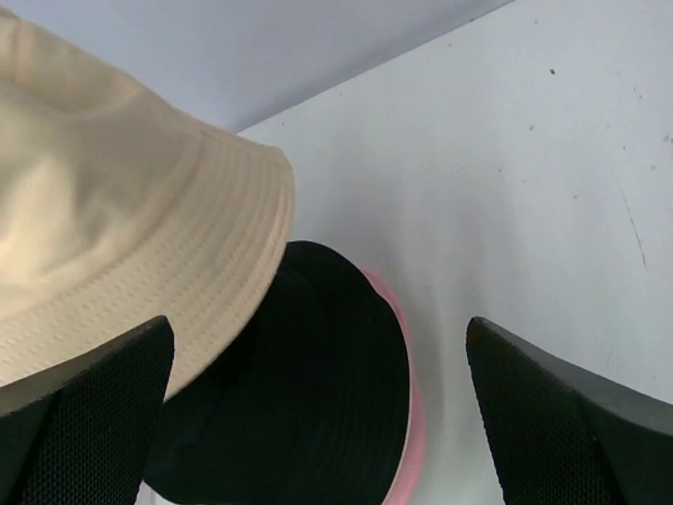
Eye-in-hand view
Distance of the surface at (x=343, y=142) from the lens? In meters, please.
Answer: Depth: 0.657m.
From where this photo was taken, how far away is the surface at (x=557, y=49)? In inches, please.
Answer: The depth is 20.5in.
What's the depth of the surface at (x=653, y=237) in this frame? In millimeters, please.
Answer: Depth: 407mm.
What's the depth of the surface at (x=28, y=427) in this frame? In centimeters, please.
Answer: Roughly 7.4cm.
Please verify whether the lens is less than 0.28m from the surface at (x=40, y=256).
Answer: yes
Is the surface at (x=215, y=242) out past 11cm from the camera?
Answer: yes
